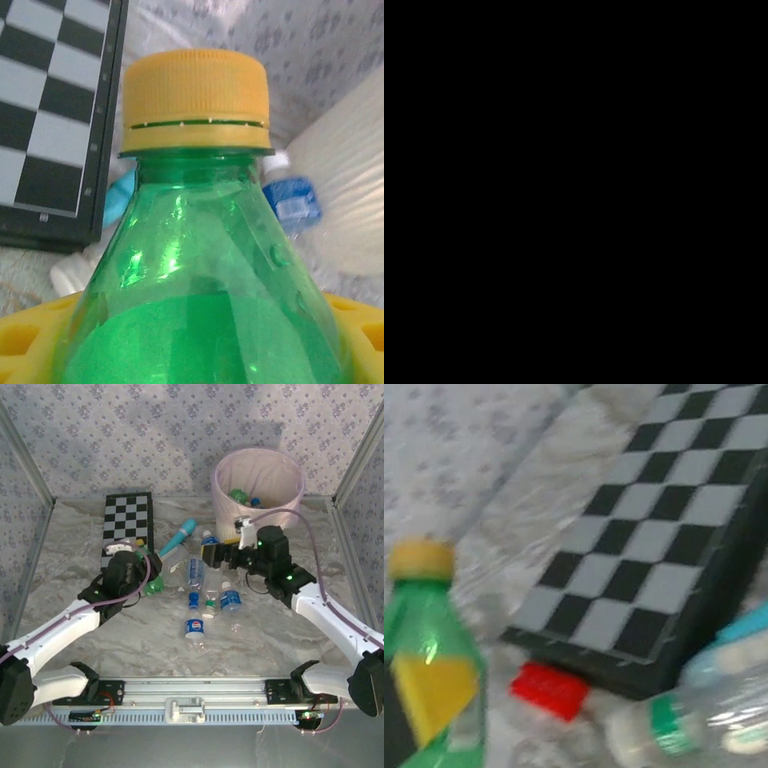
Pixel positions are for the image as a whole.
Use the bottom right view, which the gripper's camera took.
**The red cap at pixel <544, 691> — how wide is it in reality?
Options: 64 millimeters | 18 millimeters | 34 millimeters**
34 millimeters

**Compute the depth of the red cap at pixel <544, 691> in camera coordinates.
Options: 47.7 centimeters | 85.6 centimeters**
47.7 centimeters

